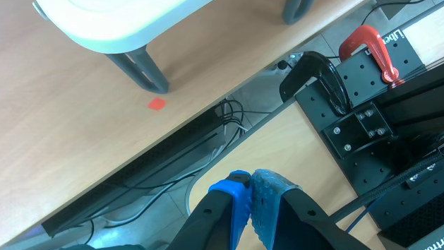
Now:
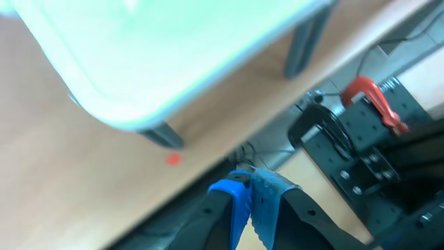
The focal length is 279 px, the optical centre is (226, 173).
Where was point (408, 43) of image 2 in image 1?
[411, 6]
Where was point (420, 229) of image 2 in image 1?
[405, 190]
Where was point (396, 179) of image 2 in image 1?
[389, 136]
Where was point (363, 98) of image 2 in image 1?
[364, 50]
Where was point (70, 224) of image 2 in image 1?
[43, 169]
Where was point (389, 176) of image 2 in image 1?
[382, 132]
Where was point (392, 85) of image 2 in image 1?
[396, 39]
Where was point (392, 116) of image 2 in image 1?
[393, 72]
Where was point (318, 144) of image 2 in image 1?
[312, 97]
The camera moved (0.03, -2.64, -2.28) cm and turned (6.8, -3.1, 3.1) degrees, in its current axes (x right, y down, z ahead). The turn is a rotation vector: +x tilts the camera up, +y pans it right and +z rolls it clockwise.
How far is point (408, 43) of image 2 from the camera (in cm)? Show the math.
Same point in image 1: (411, 6)
Lens distortion: small
Corrected for the turn = (411, 6) rotated by (-6.8, 3.1, -3.1) degrees = (412, 34)
Shift in y = 34 - 43 = -9 px, too small to triangulate
Depth ~ 111.8 cm
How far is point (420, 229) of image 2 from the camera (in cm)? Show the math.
Same point in image 1: (405, 190)
Lens distortion: small
Corrected for the turn = (405, 190) rotated by (-6.8, 3.1, -3.1) degrees = (431, 214)
Shift in y = 214 - 229 = -15 px
Pixels from centre = 214 - 173 = 41 px
Depth = (focal length * move down - pixels from centre * move ahead) / shift = (279 * (-2.64) - 41 * (-2.28)) / (-15) = (-736.56 - (-93.48)) / (-15) = -643.08 / (-15) = 42.9 cm
